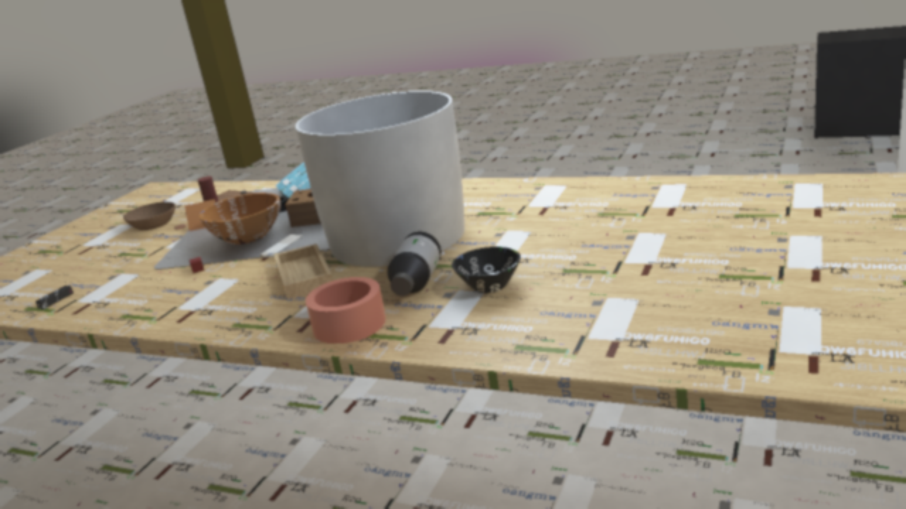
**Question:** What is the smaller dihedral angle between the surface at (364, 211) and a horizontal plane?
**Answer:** 87 deg.

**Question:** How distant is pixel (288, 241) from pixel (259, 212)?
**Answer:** 0.068 m.

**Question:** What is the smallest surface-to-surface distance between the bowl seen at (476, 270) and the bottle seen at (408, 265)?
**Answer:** 0.033 m.

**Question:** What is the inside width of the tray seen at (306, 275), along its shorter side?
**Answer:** 0.059 m.

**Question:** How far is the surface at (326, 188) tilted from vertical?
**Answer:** 2 deg.

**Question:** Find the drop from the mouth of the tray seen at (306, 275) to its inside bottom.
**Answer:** 0.017 m.

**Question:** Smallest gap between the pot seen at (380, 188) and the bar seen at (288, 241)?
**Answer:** 0.071 m.

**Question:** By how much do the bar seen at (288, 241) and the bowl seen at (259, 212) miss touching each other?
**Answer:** 0.038 m.

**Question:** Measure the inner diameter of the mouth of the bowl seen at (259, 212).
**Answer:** 0.134 m.

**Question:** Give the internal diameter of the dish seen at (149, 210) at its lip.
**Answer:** 0.099 m.

